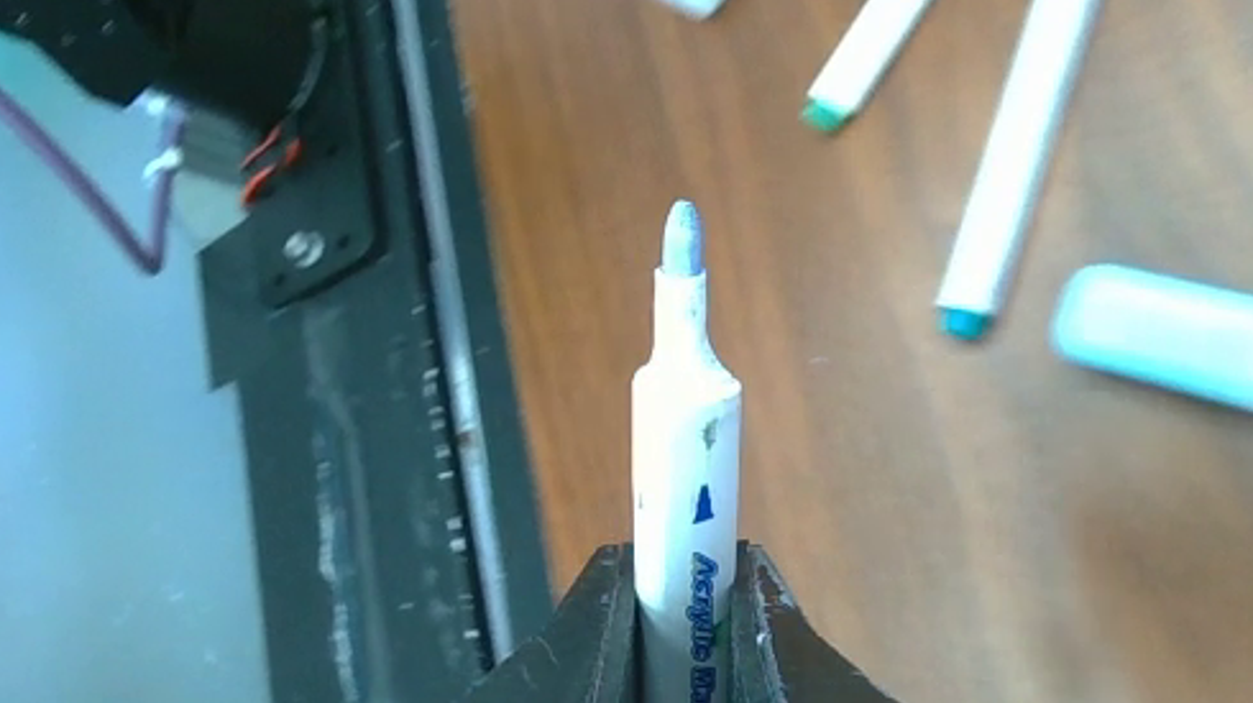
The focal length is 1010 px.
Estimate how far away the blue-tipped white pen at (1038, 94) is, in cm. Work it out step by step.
Physical size ≈ 1.6 cm
Edges: (1005, 84), (1066, 103)
Size in the image = √((1066 - 1005)² + (103 - 84)²) = 64 px
Depth = focal length × physical size / size in the image = 1010 × 1.6 / 64 = 25.2 cm
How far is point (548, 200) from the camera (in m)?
0.348
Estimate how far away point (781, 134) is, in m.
0.299
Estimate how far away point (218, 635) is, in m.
0.418
